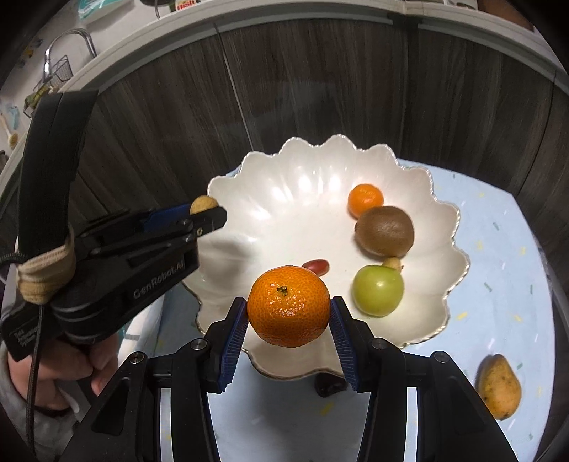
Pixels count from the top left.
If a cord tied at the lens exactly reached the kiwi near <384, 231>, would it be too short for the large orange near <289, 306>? No.
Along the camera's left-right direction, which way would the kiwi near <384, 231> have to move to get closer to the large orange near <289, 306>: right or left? Left.
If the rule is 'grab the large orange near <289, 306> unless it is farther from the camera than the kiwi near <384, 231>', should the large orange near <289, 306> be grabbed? Yes.
